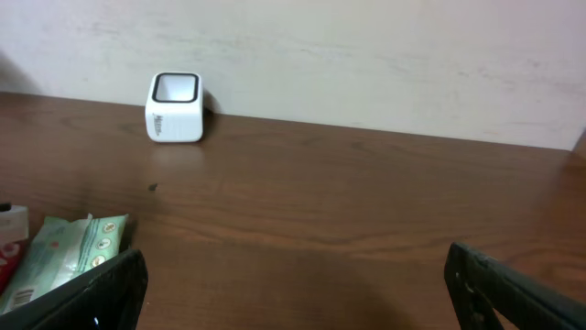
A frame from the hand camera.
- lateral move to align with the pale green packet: Left 7.7in
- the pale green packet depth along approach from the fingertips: 5.5in
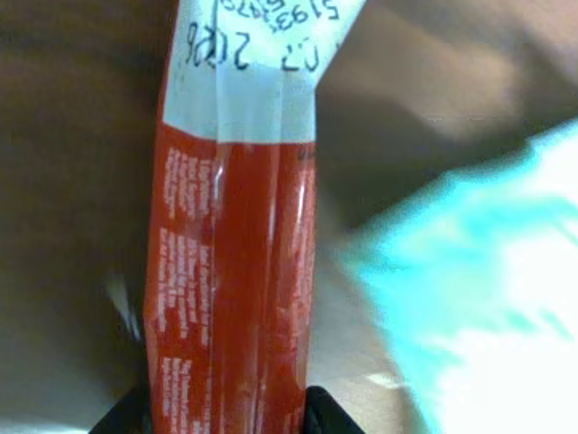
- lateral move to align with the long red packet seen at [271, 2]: Right 0.3in
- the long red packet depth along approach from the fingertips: 0.2in
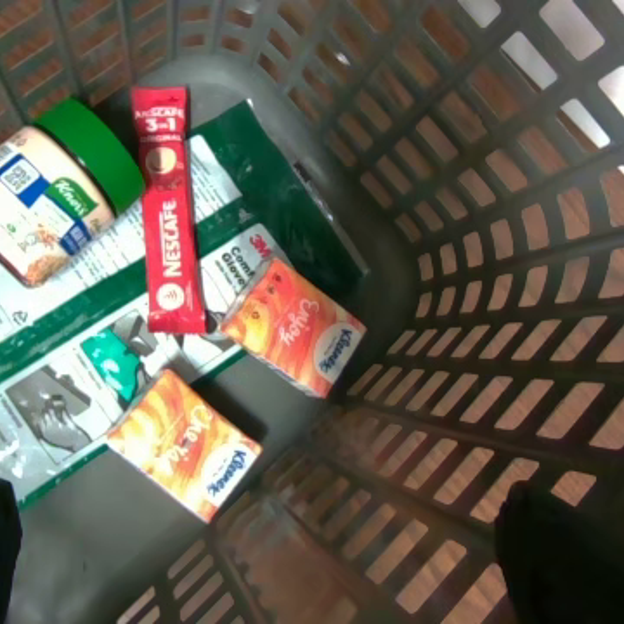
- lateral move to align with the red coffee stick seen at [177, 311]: Left 1.7in
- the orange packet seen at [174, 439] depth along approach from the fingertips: 6.8in
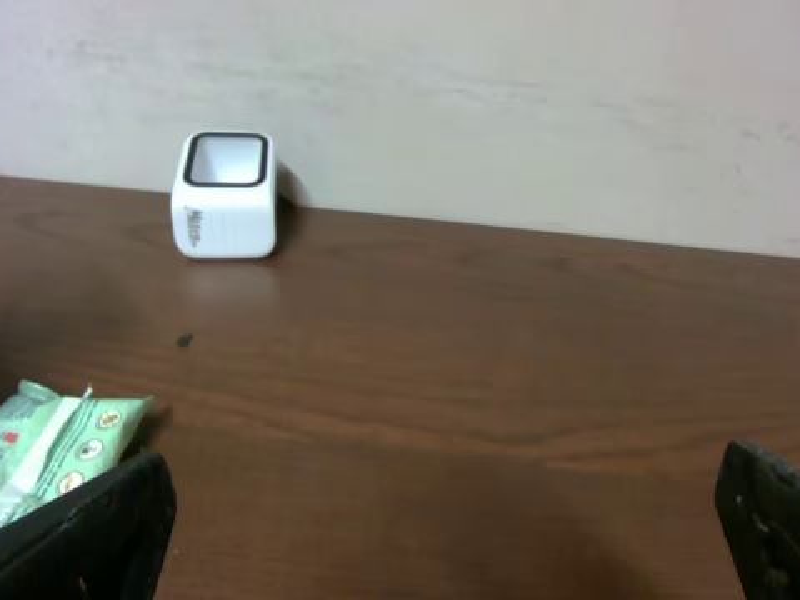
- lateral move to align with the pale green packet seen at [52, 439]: Left 7.6in
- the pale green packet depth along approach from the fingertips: 5.6in
